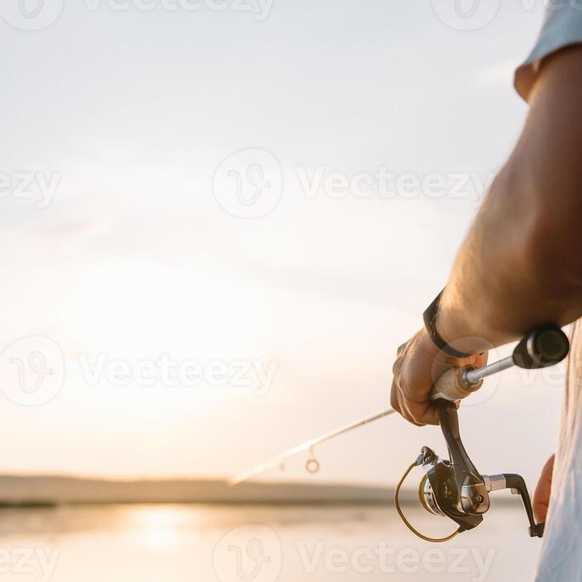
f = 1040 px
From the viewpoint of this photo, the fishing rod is 5 feet away.
